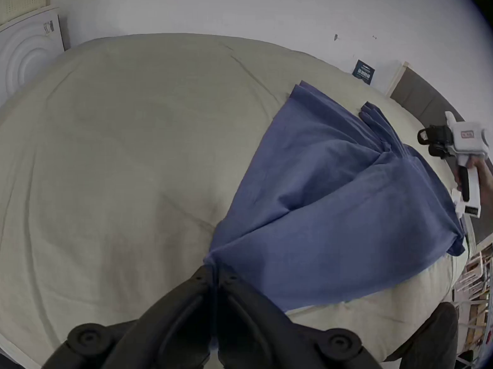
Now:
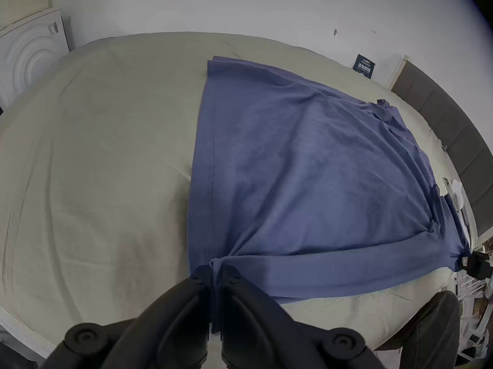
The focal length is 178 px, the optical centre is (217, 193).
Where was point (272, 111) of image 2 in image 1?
[274, 124]
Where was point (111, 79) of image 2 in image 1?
[101, 83]
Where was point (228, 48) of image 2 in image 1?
[227, 52]
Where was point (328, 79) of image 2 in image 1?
[331, 87]
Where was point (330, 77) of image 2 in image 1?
[332, 84]
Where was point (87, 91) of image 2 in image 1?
[76, 96]
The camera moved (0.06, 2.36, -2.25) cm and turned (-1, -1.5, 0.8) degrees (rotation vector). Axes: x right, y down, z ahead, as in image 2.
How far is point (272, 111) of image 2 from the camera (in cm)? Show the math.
Same point in image 1: (274, 124)
Lens distortion: too large to triangulate
Estimated depth: about 24.0 cm
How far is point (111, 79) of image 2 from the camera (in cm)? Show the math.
Same point in image 1: (101, 83)
Lens distortion: too large to triangulate
Estimated depth: about 27.9 cm
